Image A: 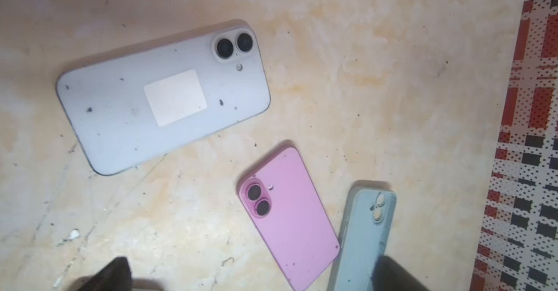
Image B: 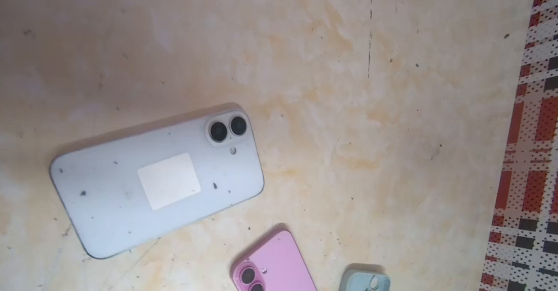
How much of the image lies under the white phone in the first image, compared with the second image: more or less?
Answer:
More.
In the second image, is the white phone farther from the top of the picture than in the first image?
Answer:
Yes.
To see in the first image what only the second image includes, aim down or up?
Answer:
Up.
